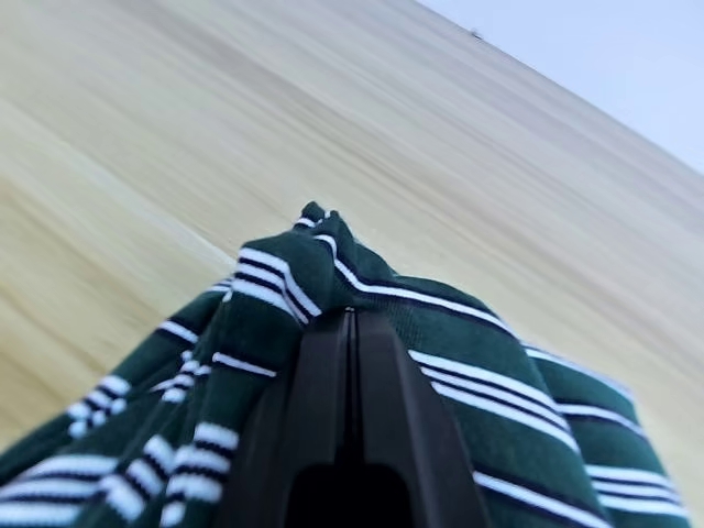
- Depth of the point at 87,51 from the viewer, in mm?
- It's 194 mm away.
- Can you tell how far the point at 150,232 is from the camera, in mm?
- The point at 150,232 sits about 139 mm away.
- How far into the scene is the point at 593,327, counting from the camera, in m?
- 0.187 m from the camera.
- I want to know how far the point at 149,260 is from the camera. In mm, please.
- I'd say 132 mm.
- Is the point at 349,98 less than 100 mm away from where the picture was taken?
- no
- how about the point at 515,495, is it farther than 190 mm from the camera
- no
